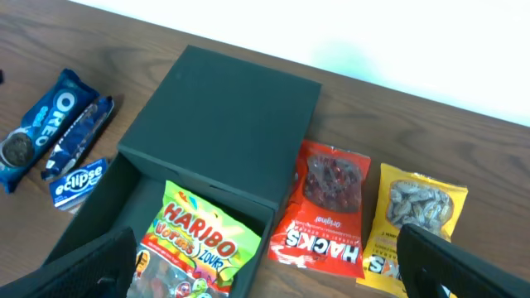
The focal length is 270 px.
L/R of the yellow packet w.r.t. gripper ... Right.
